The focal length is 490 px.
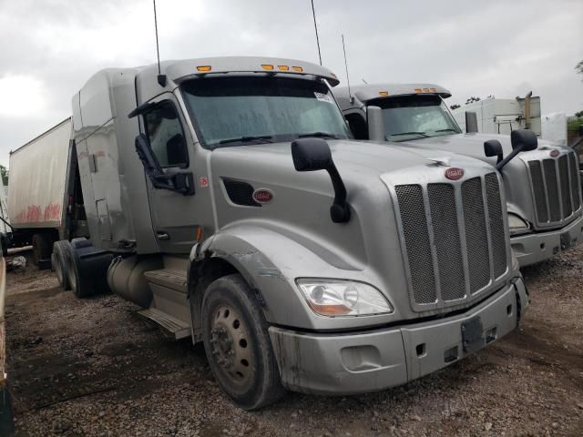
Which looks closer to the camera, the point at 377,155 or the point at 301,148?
the point at 301,148

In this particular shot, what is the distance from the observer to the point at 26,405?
396 cm

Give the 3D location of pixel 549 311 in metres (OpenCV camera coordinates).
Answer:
(2.71, 0.98, 5.11)

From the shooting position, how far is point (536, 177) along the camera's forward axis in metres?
5.86

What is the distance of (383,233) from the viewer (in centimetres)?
293

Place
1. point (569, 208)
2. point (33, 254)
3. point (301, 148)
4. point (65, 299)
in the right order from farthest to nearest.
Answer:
point (33, 254), point (65, 299), point (569, 208), point (301, 148)

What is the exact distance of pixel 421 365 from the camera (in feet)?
9.37

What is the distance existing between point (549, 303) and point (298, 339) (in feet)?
12.4

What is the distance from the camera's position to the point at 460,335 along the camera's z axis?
2986 mm

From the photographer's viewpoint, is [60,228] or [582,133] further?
[60,228]

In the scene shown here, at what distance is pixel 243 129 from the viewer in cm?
419

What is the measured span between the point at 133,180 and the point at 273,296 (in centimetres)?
280

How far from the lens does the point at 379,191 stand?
2.96 m

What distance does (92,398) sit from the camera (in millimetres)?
3988

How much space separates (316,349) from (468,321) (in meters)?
1.00

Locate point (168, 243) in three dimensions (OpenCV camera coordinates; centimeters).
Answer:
(-124, 25, 489)

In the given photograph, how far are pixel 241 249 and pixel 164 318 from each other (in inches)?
76.0

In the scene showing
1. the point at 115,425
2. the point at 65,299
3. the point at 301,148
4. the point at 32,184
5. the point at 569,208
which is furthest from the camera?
the point at 32,184

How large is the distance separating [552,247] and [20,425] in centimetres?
571

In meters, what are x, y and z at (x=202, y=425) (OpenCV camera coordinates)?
(-0.61, 1.43, 3.36)

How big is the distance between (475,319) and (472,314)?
32mm

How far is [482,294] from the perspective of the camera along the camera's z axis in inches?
128

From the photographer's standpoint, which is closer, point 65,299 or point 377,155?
point 377,155
